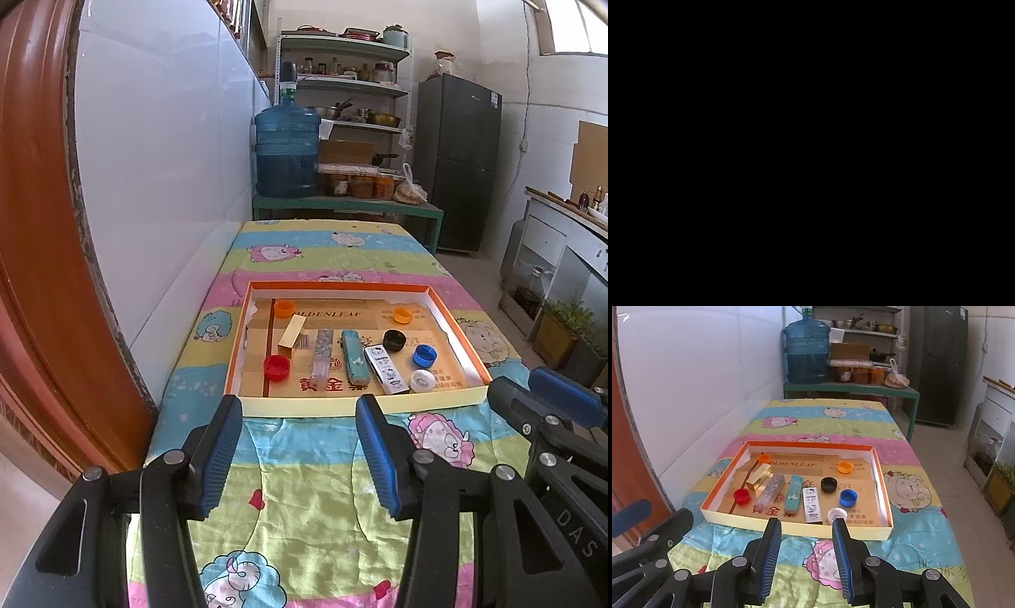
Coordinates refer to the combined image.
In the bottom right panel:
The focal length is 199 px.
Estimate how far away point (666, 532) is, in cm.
10.3
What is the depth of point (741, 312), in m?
0.471
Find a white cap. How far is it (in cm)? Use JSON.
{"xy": [837, 511], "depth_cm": 31.4}
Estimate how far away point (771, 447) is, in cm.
46.6
